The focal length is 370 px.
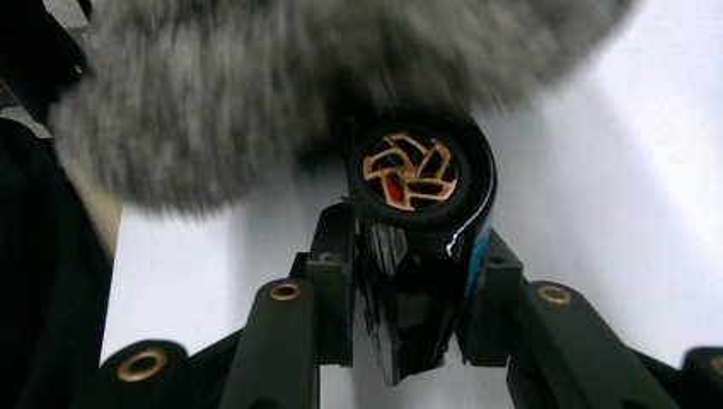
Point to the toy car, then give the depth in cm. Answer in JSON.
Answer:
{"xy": [422, 222], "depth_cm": 6.8}

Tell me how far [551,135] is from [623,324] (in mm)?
74

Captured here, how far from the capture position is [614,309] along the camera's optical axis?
4.61 inches

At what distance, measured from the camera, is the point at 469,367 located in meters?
0.110

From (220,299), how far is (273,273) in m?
0.019

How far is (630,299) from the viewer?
0.118 metres

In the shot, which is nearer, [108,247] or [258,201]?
[258,201]

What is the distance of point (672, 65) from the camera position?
16.4cm

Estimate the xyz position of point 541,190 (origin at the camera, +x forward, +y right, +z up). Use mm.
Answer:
(137, 67, 5)

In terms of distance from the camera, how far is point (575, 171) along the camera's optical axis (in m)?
0.140

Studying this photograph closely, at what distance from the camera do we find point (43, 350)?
0.179 metres

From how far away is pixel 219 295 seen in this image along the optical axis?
0.400 ft

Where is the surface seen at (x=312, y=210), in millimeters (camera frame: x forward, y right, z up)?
(135, -18, -2)

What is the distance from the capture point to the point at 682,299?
0.118 meters

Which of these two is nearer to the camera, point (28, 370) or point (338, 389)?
point (338, 389)

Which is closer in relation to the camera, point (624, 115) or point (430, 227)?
point (430, 227)

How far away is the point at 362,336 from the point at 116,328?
0.081 meters

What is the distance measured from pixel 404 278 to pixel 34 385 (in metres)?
0.204
